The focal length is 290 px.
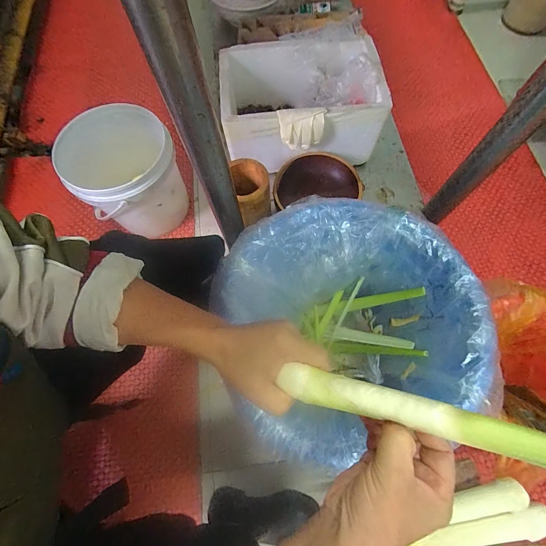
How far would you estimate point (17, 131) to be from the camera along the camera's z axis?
2.912 ft

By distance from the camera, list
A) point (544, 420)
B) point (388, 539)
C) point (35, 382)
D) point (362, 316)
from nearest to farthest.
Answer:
point (388, 539) < point (35, 382) < point (544, 420) < point (362, 316)

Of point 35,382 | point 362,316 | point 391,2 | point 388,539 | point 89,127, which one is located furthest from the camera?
point 391,2

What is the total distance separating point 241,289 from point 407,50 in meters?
1.18

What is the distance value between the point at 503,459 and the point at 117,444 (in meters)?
0.76

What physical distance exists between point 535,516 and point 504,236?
677 mm

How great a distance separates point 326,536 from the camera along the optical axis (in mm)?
202

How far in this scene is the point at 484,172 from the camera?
45.4cm

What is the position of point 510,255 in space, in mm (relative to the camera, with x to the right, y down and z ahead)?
(651, -49, 783)

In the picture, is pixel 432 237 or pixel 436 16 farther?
pixel 436 16

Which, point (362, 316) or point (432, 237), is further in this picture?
point (362, 316)

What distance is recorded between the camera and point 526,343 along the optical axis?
1.841ft

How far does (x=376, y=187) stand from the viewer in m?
0.67

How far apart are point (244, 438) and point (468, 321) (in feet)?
1.74

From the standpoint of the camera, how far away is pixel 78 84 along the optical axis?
1182 millimetres

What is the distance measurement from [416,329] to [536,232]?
2.129ft

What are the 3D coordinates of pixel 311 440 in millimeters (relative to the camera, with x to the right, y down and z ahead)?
(49, 210, 357)

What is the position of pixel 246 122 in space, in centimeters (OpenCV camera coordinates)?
(-5.3, -29.6, 56.2)

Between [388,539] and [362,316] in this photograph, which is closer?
[388,539]

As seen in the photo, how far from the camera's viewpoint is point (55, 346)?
296 millimetres

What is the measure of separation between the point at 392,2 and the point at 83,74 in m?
1.25

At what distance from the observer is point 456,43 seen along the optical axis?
101.6 cm

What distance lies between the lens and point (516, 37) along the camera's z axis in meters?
1.04
